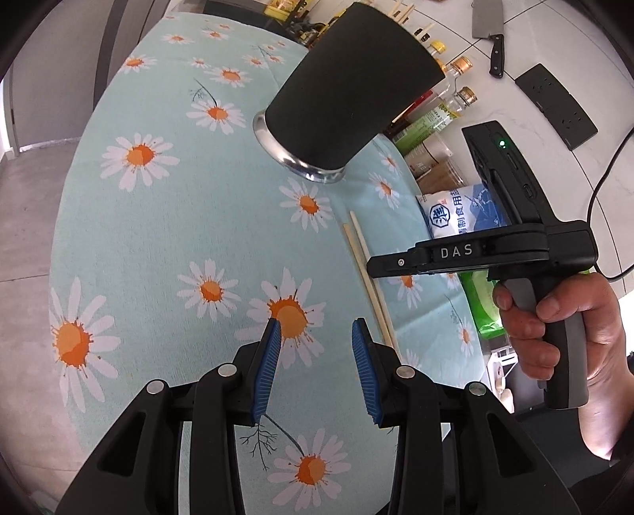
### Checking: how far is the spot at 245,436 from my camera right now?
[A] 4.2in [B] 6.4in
[A]

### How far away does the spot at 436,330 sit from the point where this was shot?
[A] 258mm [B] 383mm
[A]

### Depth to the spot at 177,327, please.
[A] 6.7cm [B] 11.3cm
[B]

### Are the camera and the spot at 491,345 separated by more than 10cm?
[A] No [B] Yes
[B]

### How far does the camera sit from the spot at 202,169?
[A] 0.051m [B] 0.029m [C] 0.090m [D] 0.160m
[D]

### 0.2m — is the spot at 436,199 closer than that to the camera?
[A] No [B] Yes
[A]

